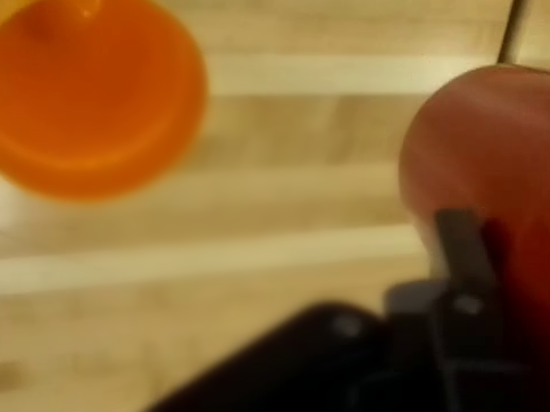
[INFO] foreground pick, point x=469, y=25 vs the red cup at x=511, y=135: the red cup at x=511, y=135
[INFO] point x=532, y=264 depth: 0.138 m
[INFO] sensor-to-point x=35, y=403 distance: 0.573 m
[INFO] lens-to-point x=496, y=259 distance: 0.153 m
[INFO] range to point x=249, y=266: 0.571 m
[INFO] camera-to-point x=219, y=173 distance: 0.526 m
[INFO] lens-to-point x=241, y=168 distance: 0.529 m
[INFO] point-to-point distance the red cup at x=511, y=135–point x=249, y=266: 0.414 m
